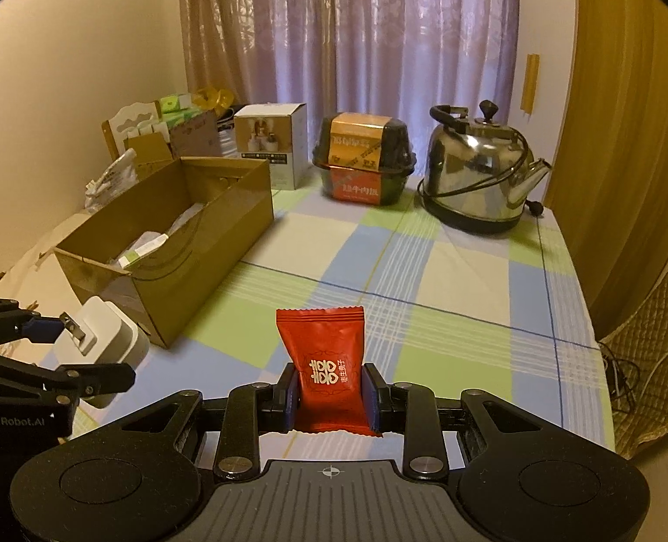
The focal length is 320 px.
Between point (455,303) and point (261,223), the one that lies farther from the camera is point (261,223).
From the lens, point (225,133) is about 1.494m away.
The estimated depth of point (106,316) from the camera is 0.168m.
The estimated depth of point (397,263) from the camera is 0.517m.
Comparing point (346,330) with point (379,267), the nearer to the camera is point (346,330).
